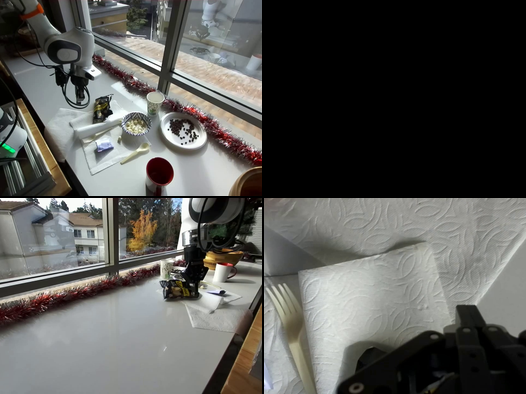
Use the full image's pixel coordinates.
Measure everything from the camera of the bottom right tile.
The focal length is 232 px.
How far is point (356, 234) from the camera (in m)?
0.244
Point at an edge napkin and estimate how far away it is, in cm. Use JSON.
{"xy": [411, 223], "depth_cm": 24.3}
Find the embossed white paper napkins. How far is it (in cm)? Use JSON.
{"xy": [373, 294], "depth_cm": 24.9}
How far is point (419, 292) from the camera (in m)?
0.250
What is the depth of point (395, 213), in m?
0.241
